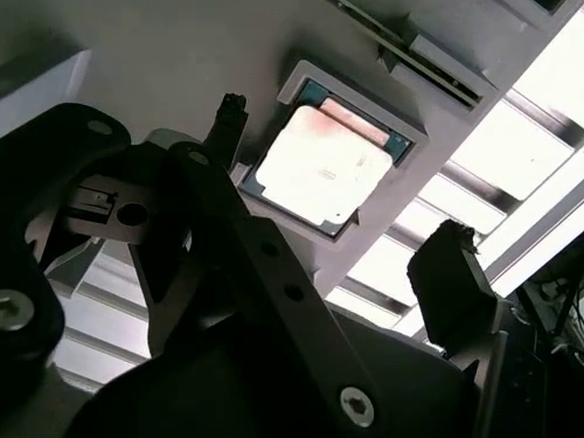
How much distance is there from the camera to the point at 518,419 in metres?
0.076

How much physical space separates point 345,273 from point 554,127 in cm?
11.2

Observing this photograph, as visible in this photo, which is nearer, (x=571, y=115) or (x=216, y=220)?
(x=216, y=220)

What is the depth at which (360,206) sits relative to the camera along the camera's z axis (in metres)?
0.204

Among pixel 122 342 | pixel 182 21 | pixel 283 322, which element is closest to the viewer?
pixel 283 322

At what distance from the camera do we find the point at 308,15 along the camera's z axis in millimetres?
161

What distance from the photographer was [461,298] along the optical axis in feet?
0.407

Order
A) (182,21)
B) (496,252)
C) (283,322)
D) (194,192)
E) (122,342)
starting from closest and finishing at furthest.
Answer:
(283,322), (194,192), (182,21), (496,252), (122,342)

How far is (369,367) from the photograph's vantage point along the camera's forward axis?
0.262 ft

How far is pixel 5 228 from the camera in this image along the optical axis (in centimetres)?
7.0

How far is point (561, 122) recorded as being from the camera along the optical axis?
7.33 inches

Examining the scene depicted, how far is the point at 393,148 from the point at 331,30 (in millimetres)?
49

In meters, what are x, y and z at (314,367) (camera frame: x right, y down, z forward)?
(0.003, 0.021, 0.066)

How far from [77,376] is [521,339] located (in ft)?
0.911

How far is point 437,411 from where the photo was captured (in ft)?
0.252

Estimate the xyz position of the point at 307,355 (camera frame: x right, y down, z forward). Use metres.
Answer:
(0.002, 0.020, 0.067)

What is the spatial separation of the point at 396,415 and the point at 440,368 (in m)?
0.019

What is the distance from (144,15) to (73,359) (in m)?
0.215

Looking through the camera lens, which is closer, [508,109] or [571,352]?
[571,352]

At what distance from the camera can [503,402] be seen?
7.8 centimetres

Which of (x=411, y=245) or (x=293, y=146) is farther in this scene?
(x=411, y=245)

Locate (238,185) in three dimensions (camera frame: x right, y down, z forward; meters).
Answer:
(-0.021, -0.014, 0.188)

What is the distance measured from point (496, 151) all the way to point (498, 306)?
102 mm
